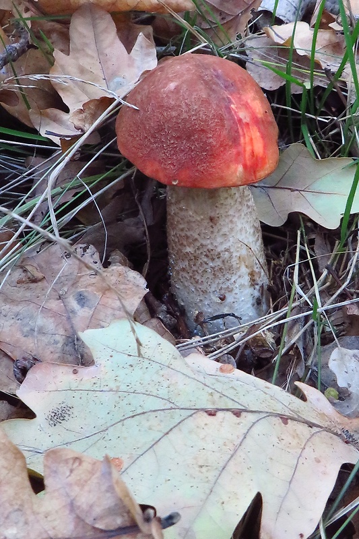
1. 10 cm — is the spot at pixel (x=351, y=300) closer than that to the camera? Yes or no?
No.
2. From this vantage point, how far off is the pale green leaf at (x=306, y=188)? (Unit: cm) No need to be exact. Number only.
28
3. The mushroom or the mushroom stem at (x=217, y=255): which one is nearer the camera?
mushroom
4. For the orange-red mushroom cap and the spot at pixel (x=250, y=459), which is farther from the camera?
orange-red mushroom cap
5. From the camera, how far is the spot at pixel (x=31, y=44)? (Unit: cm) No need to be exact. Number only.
30
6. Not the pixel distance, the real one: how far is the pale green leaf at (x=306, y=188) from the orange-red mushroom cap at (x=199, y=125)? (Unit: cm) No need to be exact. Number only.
7
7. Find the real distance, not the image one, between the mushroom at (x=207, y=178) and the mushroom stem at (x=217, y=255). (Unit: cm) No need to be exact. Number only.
5
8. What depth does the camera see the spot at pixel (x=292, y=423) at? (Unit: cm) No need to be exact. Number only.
21
